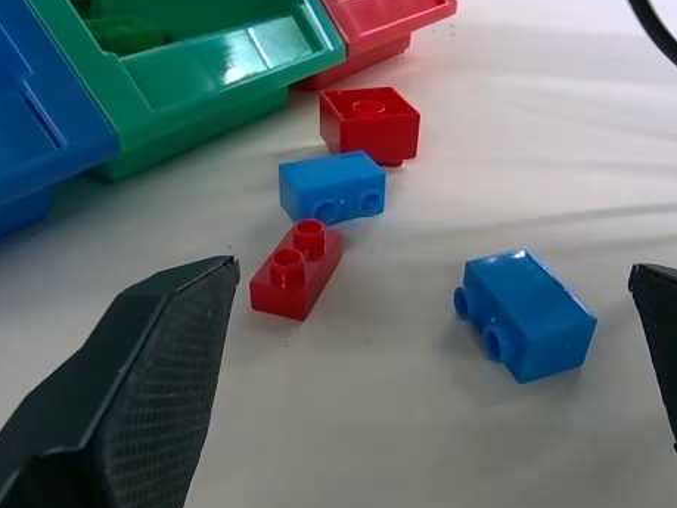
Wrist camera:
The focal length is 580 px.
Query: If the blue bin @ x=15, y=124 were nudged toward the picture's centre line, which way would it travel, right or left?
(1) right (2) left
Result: 1
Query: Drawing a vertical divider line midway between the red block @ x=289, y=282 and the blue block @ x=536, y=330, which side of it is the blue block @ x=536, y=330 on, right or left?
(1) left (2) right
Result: 2
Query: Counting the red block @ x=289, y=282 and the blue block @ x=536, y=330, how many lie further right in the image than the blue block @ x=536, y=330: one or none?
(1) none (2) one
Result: 1
